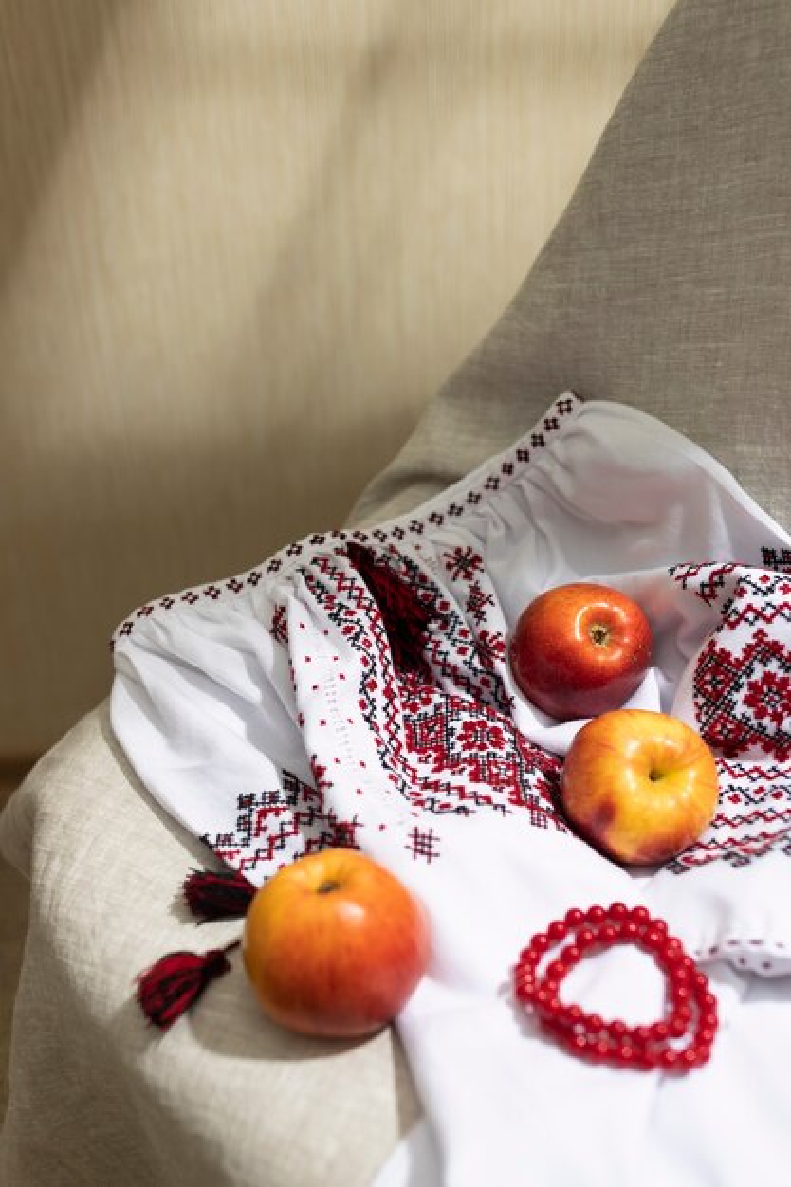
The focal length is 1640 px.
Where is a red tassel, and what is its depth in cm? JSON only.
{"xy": [179, 983], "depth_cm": 68.8}
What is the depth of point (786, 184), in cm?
87.7
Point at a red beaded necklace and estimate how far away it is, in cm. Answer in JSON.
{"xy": [617, 1034], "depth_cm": 65.8}
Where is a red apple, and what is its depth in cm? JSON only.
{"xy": [334, 945], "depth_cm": 65.6}
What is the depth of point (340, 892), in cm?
67.3
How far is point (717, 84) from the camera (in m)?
0.891
